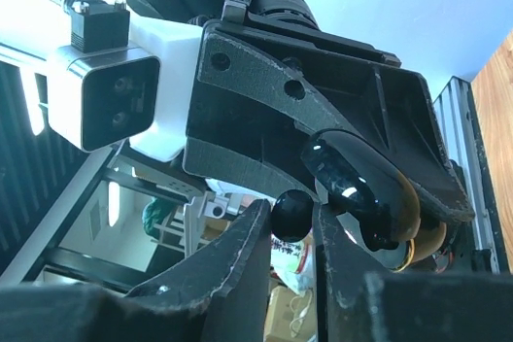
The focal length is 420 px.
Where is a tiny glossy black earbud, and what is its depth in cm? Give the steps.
Position in the image: (368, 188)
Edge pixels: (320, 132), (409, 239)
Size in the image = sqrt((409 - 320)^2 + (239 - 132)^2) = 139 px
True size ≈ 4.8 cm
Distance from the camera = focal length * true size / size in the image = 420 * 4.8 / 139 = 14.5 cm
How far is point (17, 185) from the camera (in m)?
3.440
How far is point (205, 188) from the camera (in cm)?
55.1
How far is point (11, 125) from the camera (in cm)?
313.1
